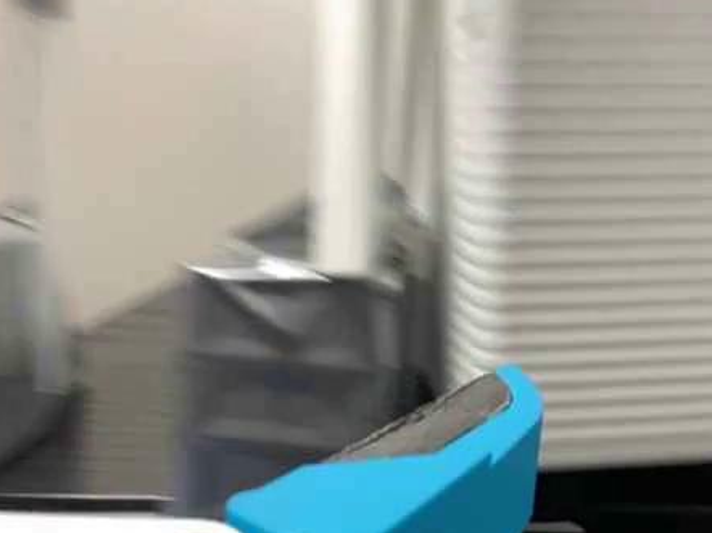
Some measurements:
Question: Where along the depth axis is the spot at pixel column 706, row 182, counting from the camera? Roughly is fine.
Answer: 23 cm

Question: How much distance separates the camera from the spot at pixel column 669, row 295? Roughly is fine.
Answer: 24 cm

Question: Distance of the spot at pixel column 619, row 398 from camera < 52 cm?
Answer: Yep

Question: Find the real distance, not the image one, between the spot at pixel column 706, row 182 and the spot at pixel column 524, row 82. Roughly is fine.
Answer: 7 cm

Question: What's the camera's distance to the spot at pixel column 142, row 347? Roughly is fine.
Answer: 57 cm

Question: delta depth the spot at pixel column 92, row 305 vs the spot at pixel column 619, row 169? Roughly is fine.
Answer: 63 cm

